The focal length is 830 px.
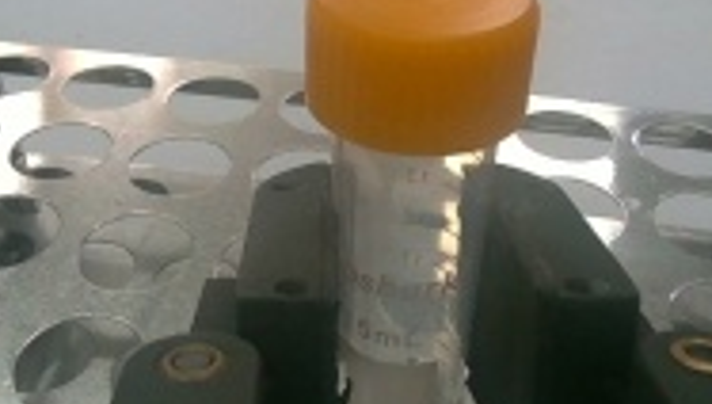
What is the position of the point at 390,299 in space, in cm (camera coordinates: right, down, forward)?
(0.4, 1.0, 8.5)

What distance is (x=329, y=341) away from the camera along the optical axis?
0.07m

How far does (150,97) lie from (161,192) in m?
0.03

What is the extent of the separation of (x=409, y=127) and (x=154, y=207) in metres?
0.08

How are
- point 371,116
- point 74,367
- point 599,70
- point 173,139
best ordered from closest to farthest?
1. point 371,116
2. point 74,367
3. point 173,139
4. point 599,70

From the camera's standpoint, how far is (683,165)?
164mm

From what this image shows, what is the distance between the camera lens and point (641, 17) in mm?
365

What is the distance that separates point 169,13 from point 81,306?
10.08 inches

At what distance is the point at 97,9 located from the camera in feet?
1.17

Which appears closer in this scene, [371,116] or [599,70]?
[371,116]

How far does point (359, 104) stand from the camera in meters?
0.07

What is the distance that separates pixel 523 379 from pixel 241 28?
291 mm

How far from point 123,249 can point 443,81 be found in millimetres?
82

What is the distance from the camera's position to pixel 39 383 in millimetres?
113

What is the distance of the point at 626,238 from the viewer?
5.52 inches

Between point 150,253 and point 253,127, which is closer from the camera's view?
point 150,253

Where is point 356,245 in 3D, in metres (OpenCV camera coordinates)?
(0.000, 0.004, 0.082)

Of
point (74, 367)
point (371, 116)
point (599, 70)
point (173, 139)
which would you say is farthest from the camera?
point (599, 70)

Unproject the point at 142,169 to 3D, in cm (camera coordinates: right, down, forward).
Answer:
(-3.9, -0.6, 15.2)

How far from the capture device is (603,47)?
1.122 feet

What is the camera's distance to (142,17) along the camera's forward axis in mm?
354

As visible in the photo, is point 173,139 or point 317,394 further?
point 173,139

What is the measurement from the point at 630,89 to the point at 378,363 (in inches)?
10.09
